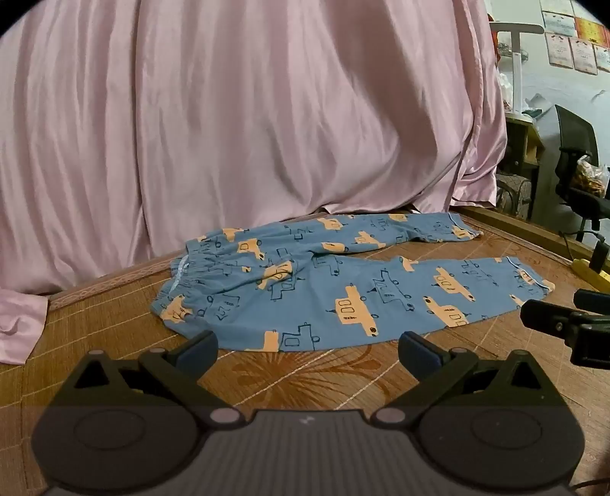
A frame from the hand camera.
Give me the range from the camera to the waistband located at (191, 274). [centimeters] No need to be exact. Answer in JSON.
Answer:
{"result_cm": 41}
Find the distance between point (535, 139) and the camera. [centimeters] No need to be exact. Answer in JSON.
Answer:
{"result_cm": 94}
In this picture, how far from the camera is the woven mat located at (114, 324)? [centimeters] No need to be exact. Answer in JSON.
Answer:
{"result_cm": 31}
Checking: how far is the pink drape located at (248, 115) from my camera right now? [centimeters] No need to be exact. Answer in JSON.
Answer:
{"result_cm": 48}
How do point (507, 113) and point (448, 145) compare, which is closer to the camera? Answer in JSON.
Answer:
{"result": "point (448, 145)"}
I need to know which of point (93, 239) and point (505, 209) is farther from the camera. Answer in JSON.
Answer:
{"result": "point (505, 209)"}
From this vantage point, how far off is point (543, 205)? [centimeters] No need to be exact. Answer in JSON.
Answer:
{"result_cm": 142}
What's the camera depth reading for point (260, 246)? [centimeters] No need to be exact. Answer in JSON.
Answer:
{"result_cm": 51}
